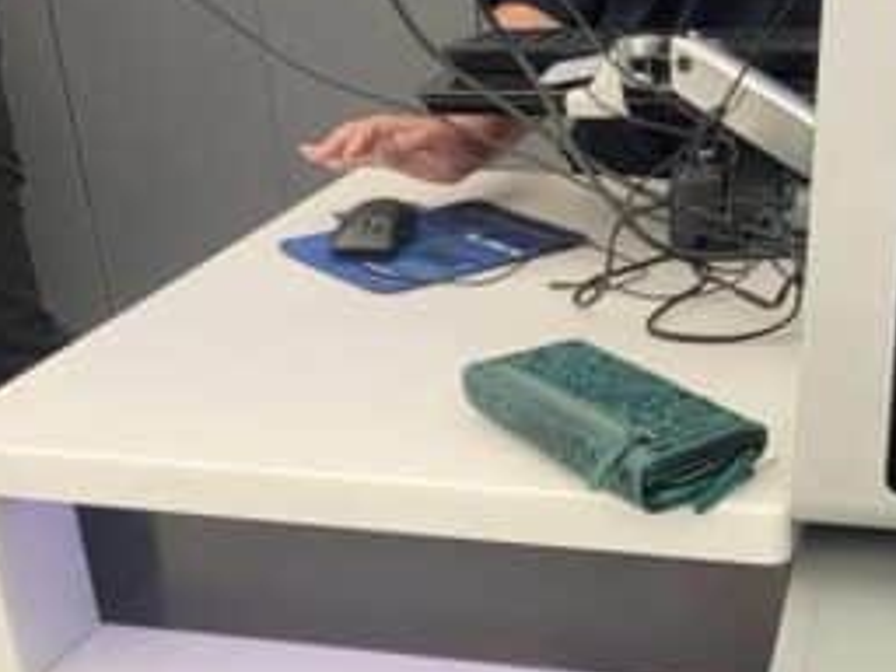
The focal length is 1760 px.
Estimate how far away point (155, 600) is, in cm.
119.5
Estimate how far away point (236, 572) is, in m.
1.169
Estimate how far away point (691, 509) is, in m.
0.937
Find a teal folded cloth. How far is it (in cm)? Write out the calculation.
Location: (617, 421)
Endpoints: (467, 369), (750, 474)
Apparent size = √((750 - 467)² + (474 - 369)²) = 302 px
Real size ≈ 16.3 cm
Distance from the camera = focal length × real size / apparent size = 1760 × 16.3 / 302 = 95.0 cm
